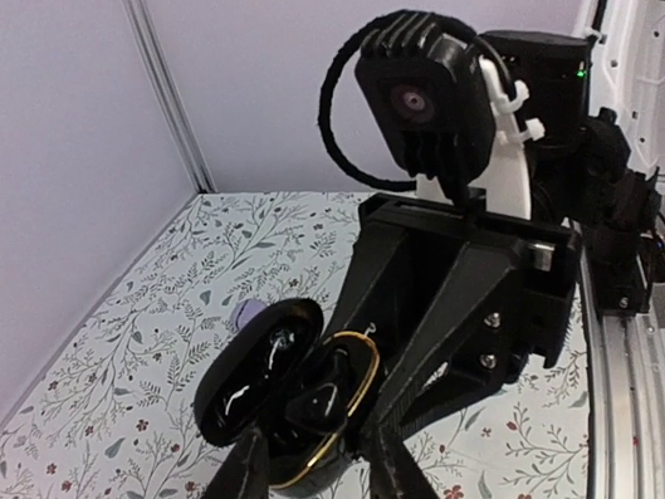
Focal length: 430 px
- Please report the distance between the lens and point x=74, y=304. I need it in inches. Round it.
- 25 inches
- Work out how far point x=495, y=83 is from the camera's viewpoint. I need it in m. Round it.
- 0.13 meters
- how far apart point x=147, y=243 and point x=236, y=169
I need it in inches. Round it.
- 10 inches
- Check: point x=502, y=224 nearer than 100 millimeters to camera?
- No
